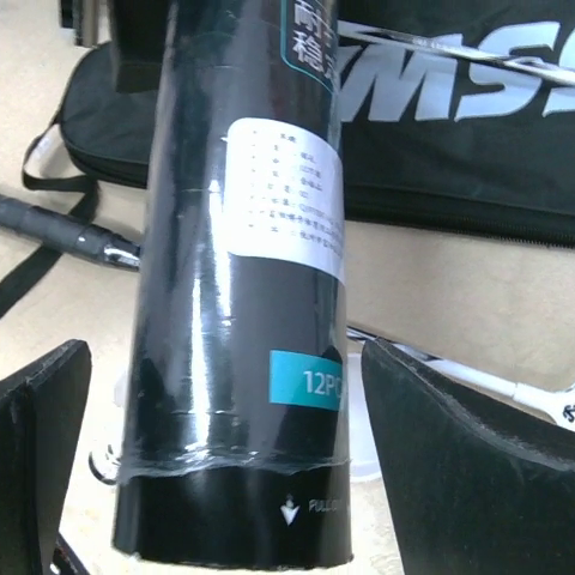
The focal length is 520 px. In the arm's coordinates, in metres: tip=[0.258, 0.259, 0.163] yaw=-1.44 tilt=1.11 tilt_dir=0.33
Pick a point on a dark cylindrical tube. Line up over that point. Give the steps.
Dark cylindrical tube: at (234, 461)
Going straight down, the gripper lands at: (225, 348)
Error right in the image: about 0.012 m
Error up in the image: about -0.028 m
Image right, in the arm's axes = (cos(yaw), sin(yaw)) = (cos(-1.44), sin(-1.44)) = (0.130, -0.991)
Image up, in the arm's axes = (-sin(yaw), cos(yaw)) = (0.991, 0.130)
Move = error right * image right + error up * image up = 0.012 * (0.130, -0.991) + (-0.028) * (0.991, 0.130) = (-0.026, -0.016) m
Goal = tip + move = (0.258, 0.259) + (-0.026, -0.016) = (0.232, 0.243) m
Distance to move = sqrt((-0.026)^2 + (-0.016)^2) = 0.031 m
Lined up already (within 0.02 m)? 0.031 >= 0.02, so no
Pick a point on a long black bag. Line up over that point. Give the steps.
Long black bag: at (495, 155)
Going straight down, the gripper lands at: (225, 348)
Error right in the image: about 0.091 m
Error up in the image: about 0.108 m
Image right, in the arm's axes = (cos(yaw), sin(yaw)) = (cos(-1.44), sin(-1.44)) = (0.130, -0.991)
Image up, in the arm's axes = (-sin(yaw), cos(yaw)) = (0.991, 0.130)
Move = error right * image right + error up * image up = 0.091 * (0.130, -0.991) + 0.108 * (0.991, 0.130) = (0.119, -0.076) m
Goal = tip + move = (0.258, 0.259) + (0.119, -0.076) = (0.377, 0.183) m
Distance to move = sqrt(0.119^2 + (-0.076)^2) = 0.141 m
Lined up already (within 0.02 m)? 0.141 >= 0.02, so no
